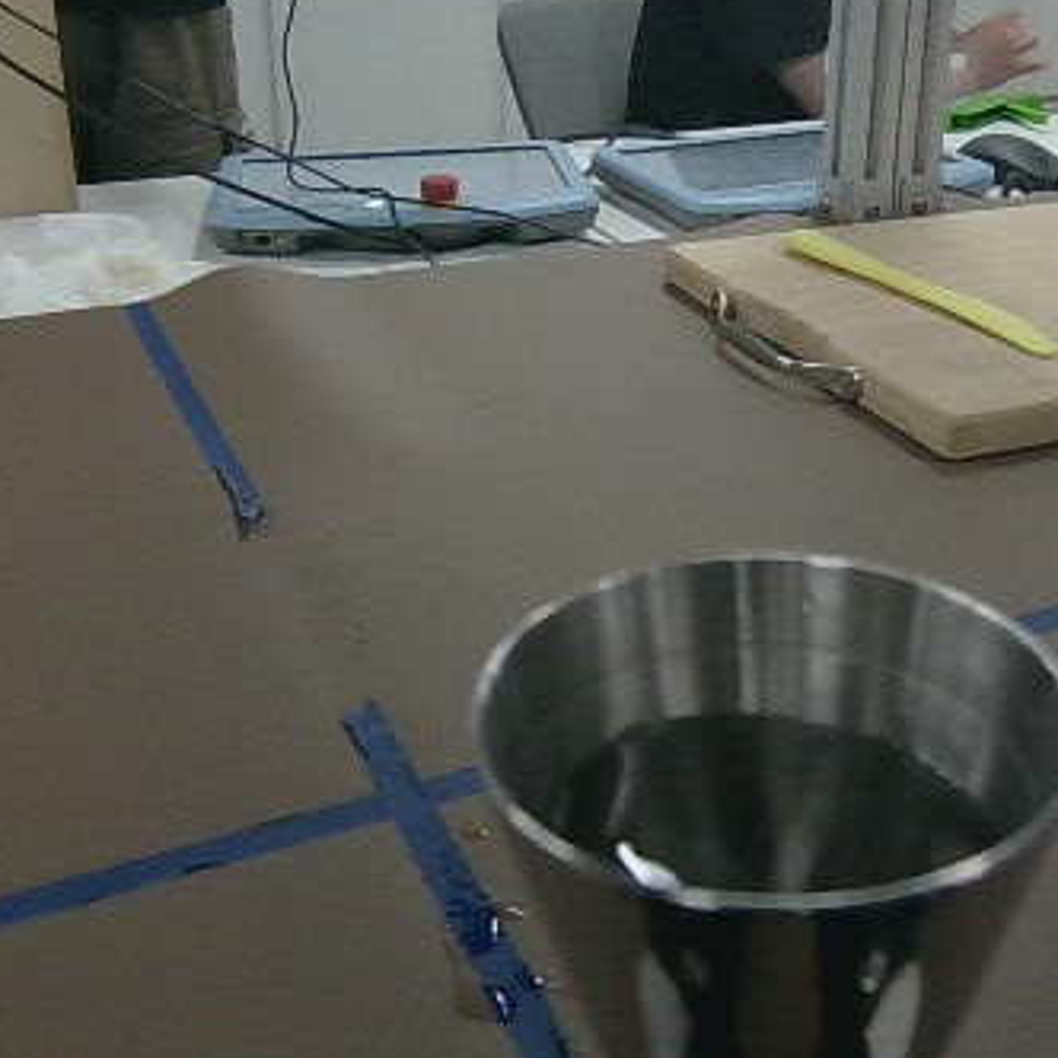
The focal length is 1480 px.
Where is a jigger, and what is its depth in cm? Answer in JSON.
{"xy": [775, 849], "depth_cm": 20.3}
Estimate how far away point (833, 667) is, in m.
0.209
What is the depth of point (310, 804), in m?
0.342
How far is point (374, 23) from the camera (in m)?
2.602
